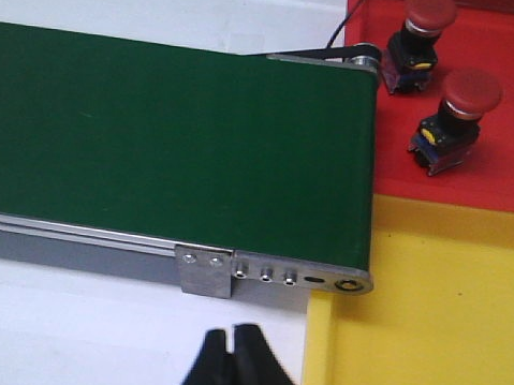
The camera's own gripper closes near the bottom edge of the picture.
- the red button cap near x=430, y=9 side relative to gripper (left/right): right
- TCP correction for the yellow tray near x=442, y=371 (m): 0.13 right, 0.13 down
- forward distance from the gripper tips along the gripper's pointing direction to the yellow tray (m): 0.19
